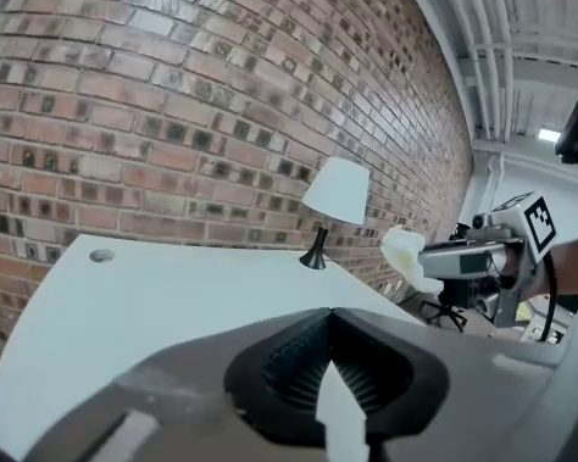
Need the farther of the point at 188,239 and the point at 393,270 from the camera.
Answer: It would be the point at 393,270.
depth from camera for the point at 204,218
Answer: Its depth is about 52.7 centimetres.
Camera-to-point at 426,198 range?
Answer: It's about 123.6 centimetres away.
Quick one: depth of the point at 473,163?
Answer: Its depth is about 196.8 centimetres.
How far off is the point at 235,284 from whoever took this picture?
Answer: The depth is 42.9 centimetres.
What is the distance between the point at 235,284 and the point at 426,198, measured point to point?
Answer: Somewhere around 152.9 centimetres.
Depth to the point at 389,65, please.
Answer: 59.2 centimetres or so.
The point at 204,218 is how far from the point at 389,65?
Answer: About 103.1 centimetres.
